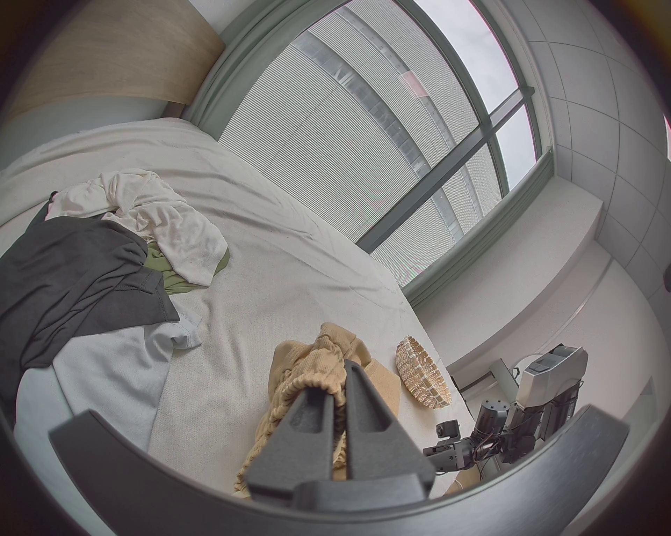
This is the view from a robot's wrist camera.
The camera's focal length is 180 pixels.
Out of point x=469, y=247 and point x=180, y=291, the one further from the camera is point x=469, y=247.
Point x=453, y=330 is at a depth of one hundred sixty centimetres.
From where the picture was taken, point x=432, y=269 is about one hundred sixty-eight centimetres away.
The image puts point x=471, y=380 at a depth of one hundred sixty-three centimetres.
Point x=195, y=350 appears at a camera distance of twenty centimetres.
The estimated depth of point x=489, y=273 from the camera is one hundred fifty-six centimetres.
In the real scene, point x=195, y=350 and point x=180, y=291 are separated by ten centimetres, point to point.
